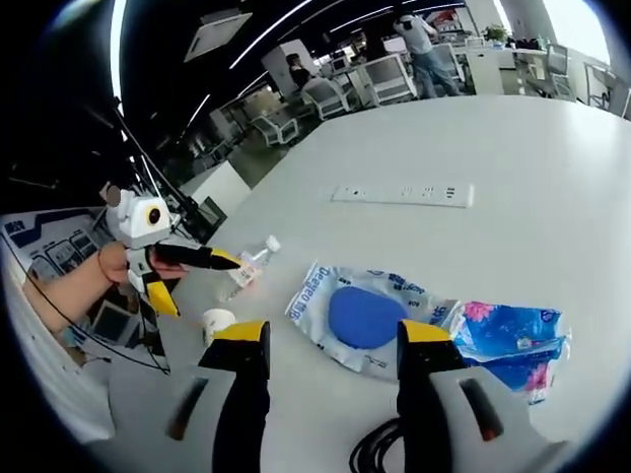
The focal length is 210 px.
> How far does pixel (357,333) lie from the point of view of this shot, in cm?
23.4
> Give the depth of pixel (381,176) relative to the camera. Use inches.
17.3
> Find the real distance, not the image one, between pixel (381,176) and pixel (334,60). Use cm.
359.7
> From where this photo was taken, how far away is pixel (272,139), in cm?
309.7
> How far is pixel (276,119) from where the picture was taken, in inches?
132.8
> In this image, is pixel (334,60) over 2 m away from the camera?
yes
